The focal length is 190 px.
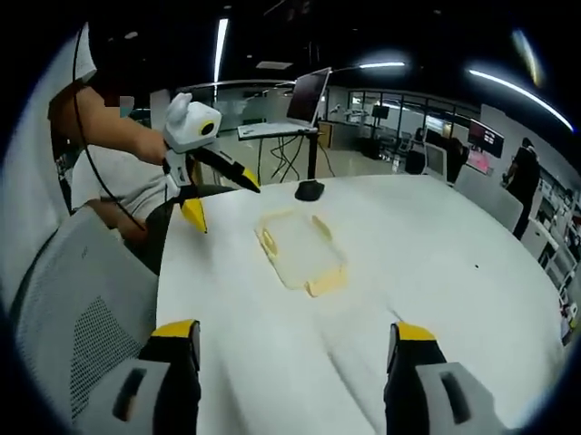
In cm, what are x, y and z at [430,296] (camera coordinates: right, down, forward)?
(21.3, 10.2, 22.4)

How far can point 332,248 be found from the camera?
317mm

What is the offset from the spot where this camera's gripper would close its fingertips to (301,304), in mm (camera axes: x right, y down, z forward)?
(1, 38, 102)

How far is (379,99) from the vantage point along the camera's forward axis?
12.018 feet

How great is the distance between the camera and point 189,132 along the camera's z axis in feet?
0.684

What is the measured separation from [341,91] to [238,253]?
571.0 cm

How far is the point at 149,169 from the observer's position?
0.624 meters

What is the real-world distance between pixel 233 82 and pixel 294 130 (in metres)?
4.945

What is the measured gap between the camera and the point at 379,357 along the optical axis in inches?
6.44

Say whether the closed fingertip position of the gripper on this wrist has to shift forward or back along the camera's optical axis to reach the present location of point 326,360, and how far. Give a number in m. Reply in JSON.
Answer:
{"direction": "forward", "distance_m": 0.040}

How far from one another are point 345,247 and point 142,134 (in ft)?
1.316

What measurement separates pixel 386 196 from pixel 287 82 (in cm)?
515.3

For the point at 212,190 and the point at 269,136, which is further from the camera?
the point at 212,190

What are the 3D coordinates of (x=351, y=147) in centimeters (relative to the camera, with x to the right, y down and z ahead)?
(141.3, -197.8, 406.1)

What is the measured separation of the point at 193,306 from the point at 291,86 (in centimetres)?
538.9

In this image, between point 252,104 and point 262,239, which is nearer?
point 262,239

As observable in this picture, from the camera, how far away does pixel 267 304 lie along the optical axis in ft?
0.743

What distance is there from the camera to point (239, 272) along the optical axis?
27.0 cm

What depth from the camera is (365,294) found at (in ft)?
0.787

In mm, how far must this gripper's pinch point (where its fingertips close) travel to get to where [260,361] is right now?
101

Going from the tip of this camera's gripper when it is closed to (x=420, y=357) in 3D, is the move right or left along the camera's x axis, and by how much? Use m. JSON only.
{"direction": "right", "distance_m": 0.048}

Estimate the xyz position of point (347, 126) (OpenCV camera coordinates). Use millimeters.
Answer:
(1254, -2373, 3749)

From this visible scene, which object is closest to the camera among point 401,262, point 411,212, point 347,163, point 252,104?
point 401,262

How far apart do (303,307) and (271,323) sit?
4.5cm

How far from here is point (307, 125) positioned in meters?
0.600

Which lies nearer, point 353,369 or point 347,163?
point 353,369

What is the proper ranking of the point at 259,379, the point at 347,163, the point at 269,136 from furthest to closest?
the point at 347,163 → the point at 269,136 → the point at 259,379
